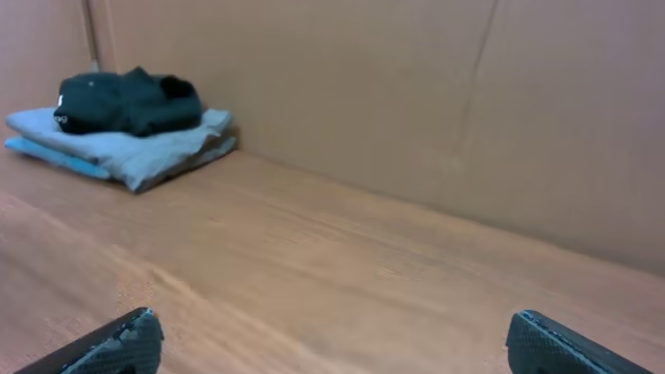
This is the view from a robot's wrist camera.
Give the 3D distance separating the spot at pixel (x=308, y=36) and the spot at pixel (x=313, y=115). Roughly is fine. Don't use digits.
Thirteen centimetres

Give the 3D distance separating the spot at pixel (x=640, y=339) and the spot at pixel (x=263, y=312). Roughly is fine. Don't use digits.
Forty centimetres

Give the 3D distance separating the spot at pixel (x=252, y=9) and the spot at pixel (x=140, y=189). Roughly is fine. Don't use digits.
Thirty-six centimetres

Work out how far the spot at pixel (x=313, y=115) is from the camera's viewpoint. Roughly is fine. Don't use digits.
Sixty-eight centimetres

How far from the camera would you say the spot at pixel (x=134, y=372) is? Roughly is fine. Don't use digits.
Eight centimetres

